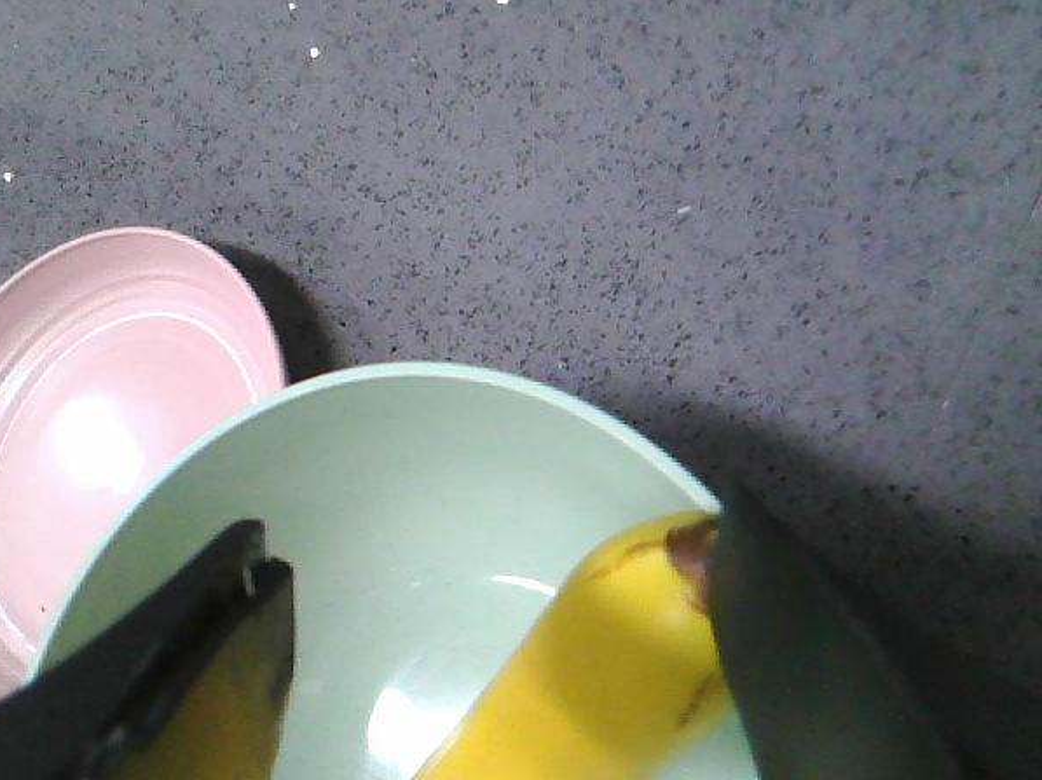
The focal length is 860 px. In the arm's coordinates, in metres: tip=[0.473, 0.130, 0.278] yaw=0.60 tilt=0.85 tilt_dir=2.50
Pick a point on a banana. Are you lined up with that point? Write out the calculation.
Banana: at (625, 660)
Going straight down, the gripper lands at: (581, 611)
Gap right in the picture: about 0.007 m
Gap up in the picture: about -0.007 m
Picture right, in the arm's axes = (cos(yaw), sin(yaw)) = (cos(0.60), sin(0.60)) = (0.825, 0.565)
Picture up, in the arm's axes = (-sin(yaw), cos(yaw)) = (-0.565, 0.825)
Move = gap right * picture right + gap up * picture up = 0.007 * (0.825, 0.565) + (-0.007) * (-0.565, 0.825) = (0.010, -0.002) m
Target = tip + move = (0.473, 0.130) + (0.010, -0.002) = (0.483, 0.128) m
Length of the move = sqrt(0.010^2 + (-0.002)^2) = 0.010 m
Lined up (within 0.02 m)? 0.010 < 0.02, so yes
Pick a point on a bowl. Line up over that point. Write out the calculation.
Bowl: at (395, 466)
Going straight down, the gripper lands at: (581, 611)
Gap right in the picture: about -0.061 m
Gap up in the picture: about 0.047 m
Picture right, in the arm's axes = (cos(yaw), sin(yaw)) = (cos(0.60), sin(0.60)) = (0.825, 0.565)
Picture up, in the arm's axes = (-sin(yaw), cos(yaw)) = (-0.565, 0.825)
Move = gap right * picture right + gap up * picture up = -0.061 * (0.825, 0.565) + 0.047 * (-0.565, 0.825) = (-0.077, 0.004) m
Target = tip + move = (0.473, 0.130) + (-0.077, 0.004) = (0.396, 0.134) m
Length of the move = sqrt((-0.077)^2 + 0.004^2) = 0.077 m
Already lined up (within 0.02 m)? 0.077 >= 0.02, so no
